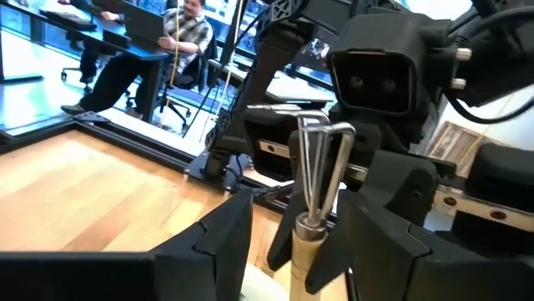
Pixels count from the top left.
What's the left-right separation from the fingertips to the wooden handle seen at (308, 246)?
Right by 0.8 cm.
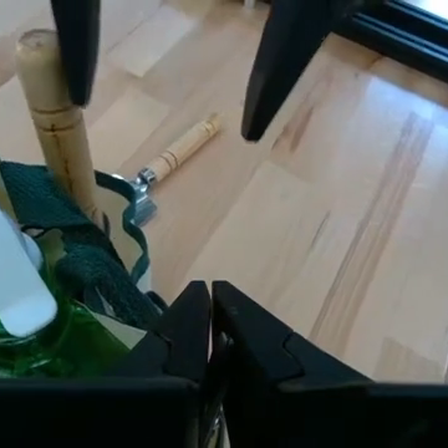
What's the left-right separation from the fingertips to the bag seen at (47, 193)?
Left by 5.2 cm.
